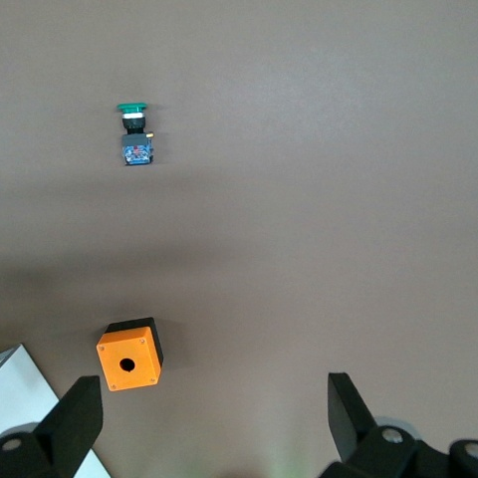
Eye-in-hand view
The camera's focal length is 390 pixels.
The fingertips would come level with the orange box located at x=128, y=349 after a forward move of 366 millimeters.
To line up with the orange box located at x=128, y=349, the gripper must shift left.
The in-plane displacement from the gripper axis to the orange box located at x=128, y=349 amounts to 142 millimeters to the left and 136 millimeters down.
